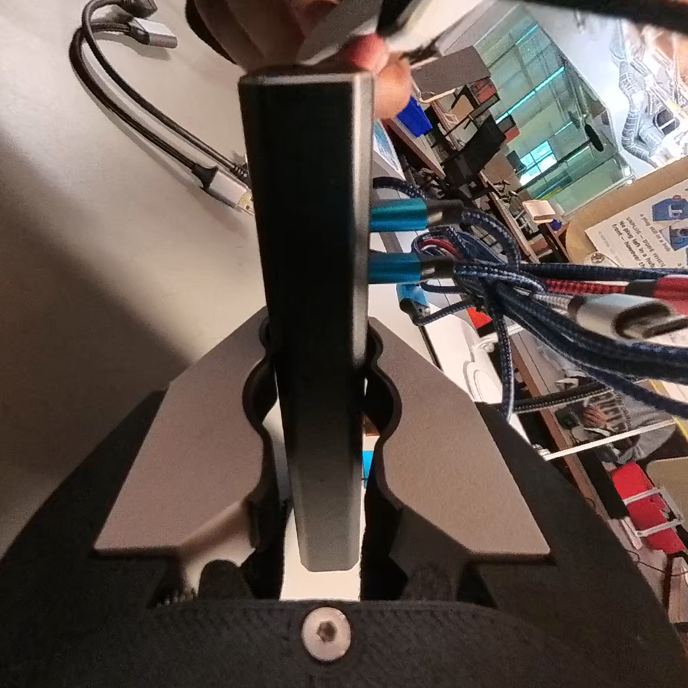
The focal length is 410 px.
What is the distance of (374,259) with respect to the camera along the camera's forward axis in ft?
0.34

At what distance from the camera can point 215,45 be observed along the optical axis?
7.46 inches

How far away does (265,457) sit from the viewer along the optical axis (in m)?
0.08

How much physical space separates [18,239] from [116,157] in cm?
8.3

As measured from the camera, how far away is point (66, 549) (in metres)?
0.06

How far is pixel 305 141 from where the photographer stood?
74mm

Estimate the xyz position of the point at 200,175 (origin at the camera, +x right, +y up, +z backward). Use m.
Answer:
(-0.088, 0.102, -0.246)

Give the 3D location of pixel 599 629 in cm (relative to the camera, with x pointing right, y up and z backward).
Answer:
(3.4, -3.9, -5.6)

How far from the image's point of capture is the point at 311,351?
0.325ft

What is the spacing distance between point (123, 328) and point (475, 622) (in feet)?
0.52

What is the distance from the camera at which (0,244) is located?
5.61 inches

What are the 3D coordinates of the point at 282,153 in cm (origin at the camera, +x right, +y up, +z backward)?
(-1.1, 3.4, -7.5)

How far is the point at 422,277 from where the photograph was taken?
104mm

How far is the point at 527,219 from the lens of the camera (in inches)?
184.75

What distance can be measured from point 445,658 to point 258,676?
0.02 meters

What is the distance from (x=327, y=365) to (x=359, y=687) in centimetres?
6.5
